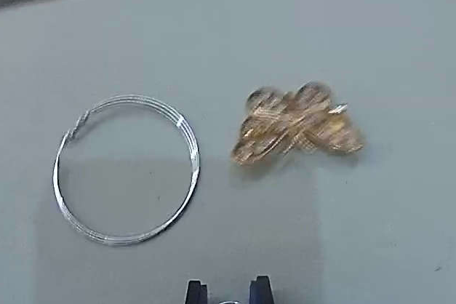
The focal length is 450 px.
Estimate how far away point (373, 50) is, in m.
0.157
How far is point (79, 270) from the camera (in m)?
0.141
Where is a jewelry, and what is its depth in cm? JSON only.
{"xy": [161, 109], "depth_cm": 15.7}
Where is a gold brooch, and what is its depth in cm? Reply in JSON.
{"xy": [279, 119], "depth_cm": 14.7}
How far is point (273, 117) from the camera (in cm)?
14.8
